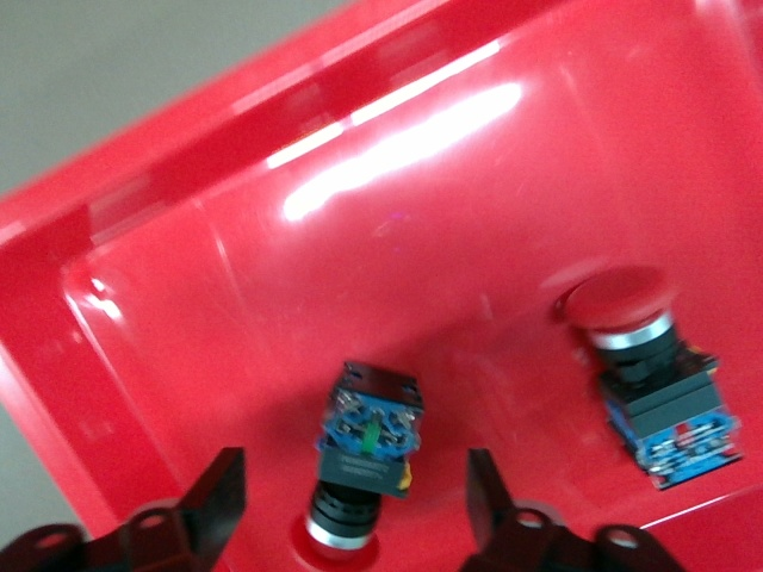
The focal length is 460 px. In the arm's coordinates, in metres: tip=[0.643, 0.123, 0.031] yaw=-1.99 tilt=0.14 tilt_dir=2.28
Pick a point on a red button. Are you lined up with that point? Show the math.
Red button: at (365, 458)
Where the gripper would land: (356, 465)
Error right in the picture ≈ 0.004 m
Error up in the picture ≈ 0.004 m
Picture right, in the arm's axes = (cos(yaw), sin(yaw)) = (cos(-1.99), sin(-1.99)) = (-0.407, -0.913)
Picture up, in the arm's axes = (-sin(yaw), cos(yaw)) = (0.913, -0.407)
Move = error right · picture right + error up · picture up = 0.004 · (-0.407, -0.913) + 0.004 · (0.913, -0.407) = (0.002, -0.005) m
New position = tip + move = (0.643, 0.123) + (0.002, -0.005) = (0.645, 0.118) m
Distance to move = √(0.002² + (-0.005)²) = 0.005 m
Lined up (within 0.02 m)? 0.005 < 0.02, so yes
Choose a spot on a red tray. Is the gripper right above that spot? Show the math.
Red tray: at (142, 238)
Where the gripper would land: (356, 465)
Error right in the picture ≈ -0.090 m
Error up in the picture ≈ 0.078 m
Picture right, in the arm's axes = (cos(yaw), sin(yaw)) = (cos(-1.99), sin(-1.99)) = (-0.407, -0.913)
Picture up, in the arm's axes = (-sin(yaw), cos(yaw)) = (0.913, -0.407)
Move = error right · picture right + error up · picture up = -0.090 · (-0.407, -0.913) + 0.078 · (0.913, -0.407) = (0.108, 0.050) m
New position = tip + move = (0.643, 0.123) + (0.108, 0.050) = (0.751, 0.173) m
Distance to move = √(0.108² + 0.050²) = 0.119 m
Lined up (within 0.02 m)? 0.119 ≥ 0.02, so no
